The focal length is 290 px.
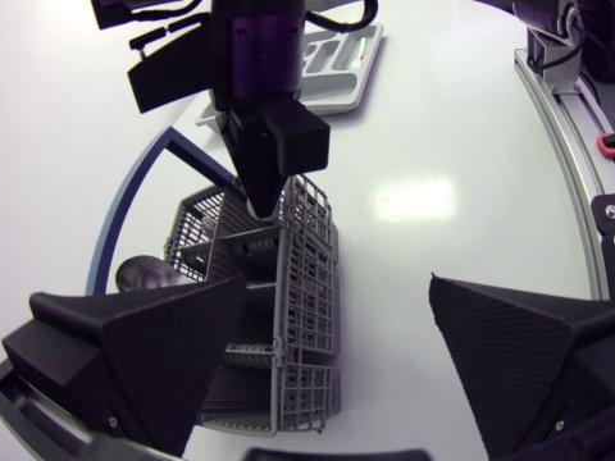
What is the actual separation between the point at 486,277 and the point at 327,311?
0.153 metres

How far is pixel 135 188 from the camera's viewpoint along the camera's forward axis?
17.3 centimetres

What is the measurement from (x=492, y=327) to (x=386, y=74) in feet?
1.582

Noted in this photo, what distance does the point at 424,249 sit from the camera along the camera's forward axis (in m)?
0.279

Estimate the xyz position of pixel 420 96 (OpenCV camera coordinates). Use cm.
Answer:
(16.7, -19.9, 37.6)

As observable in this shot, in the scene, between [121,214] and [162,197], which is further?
[162,197]

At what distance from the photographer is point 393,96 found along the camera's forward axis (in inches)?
15.83

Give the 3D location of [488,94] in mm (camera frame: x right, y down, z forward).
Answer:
(255, -192, 321)

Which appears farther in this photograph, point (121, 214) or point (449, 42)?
point (449, 42)

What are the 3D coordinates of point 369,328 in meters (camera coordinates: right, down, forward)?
(0.059, 0.097, 0.270)

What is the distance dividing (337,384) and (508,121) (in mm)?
370

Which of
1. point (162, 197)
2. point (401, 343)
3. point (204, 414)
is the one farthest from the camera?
point (162, 197)

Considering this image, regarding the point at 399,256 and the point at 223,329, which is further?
the point at 399,256

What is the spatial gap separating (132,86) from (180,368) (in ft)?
0.435

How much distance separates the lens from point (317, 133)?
11.0 centimetres

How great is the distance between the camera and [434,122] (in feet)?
1.128

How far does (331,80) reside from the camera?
44.7 cm

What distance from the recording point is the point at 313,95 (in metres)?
0.488

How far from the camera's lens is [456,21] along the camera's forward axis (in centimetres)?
43.2

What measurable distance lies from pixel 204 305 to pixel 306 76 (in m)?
0.478

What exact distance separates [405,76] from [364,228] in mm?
286

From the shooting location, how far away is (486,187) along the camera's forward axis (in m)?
0.272

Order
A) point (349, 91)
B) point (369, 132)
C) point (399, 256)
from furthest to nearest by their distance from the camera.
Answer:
1. point (349, 91)
2. point (369, 132)
3. point (399, 256)
